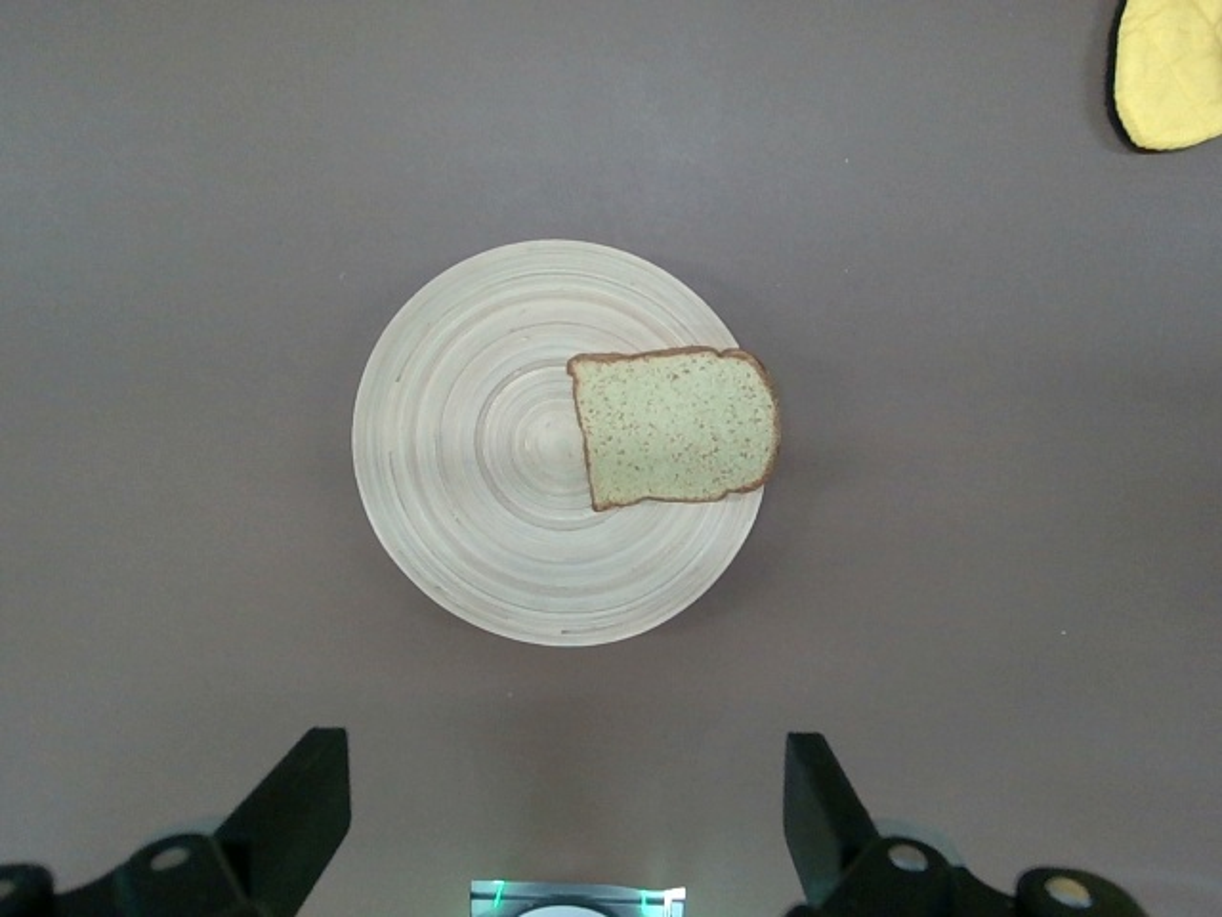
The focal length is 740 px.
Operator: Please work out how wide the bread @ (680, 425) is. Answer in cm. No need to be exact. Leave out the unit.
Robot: 14
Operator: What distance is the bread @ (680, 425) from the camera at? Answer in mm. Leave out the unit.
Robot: 516
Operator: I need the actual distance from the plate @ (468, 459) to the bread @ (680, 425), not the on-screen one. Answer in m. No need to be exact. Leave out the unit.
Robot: 0.16
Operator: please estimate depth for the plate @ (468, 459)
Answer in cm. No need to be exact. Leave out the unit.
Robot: 56
